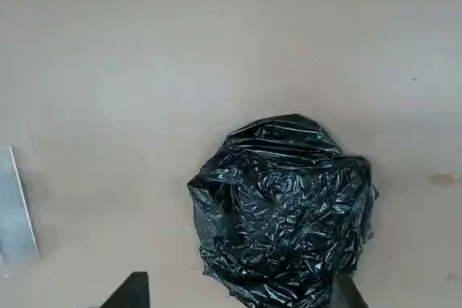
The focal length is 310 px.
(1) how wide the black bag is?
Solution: about 0.332 meters
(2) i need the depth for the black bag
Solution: about 0.587 meters
